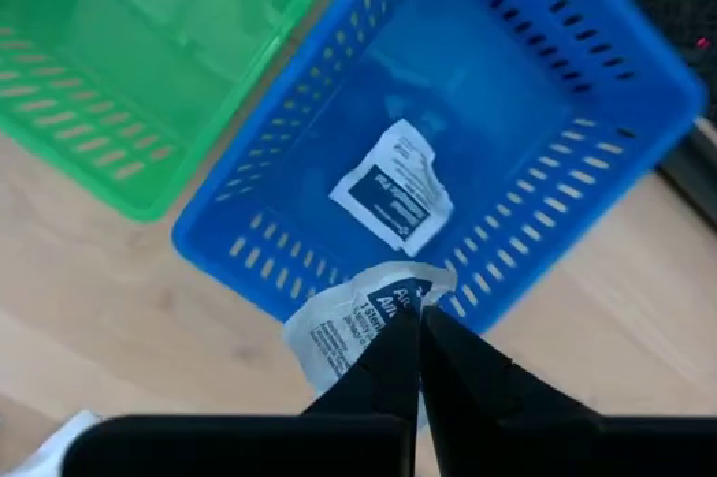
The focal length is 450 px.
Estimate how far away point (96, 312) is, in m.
0.219
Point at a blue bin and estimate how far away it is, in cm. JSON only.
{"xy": [549, 94], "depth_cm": 19.1}
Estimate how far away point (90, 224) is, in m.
0.204
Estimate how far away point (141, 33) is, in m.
0.177
